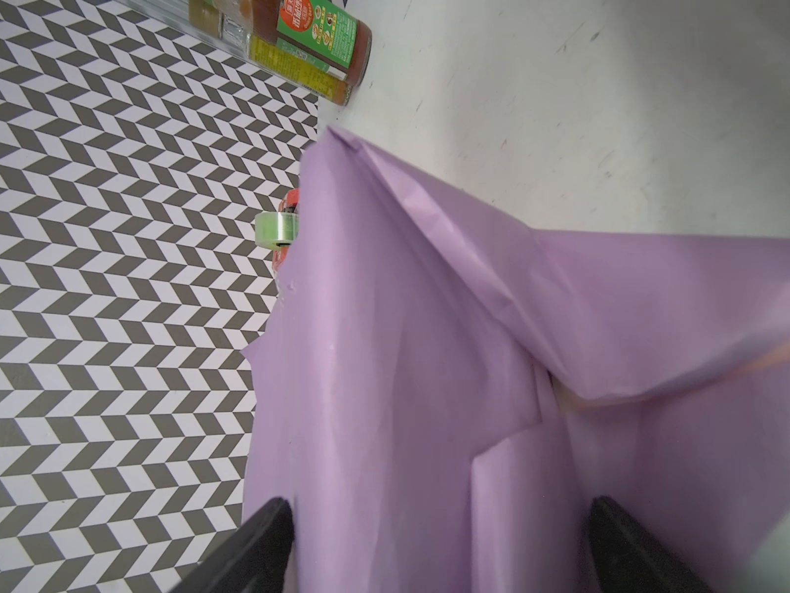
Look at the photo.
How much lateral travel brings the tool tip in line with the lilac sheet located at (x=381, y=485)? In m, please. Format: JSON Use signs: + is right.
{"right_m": -0.008}
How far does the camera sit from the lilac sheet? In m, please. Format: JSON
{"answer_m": 0.068}
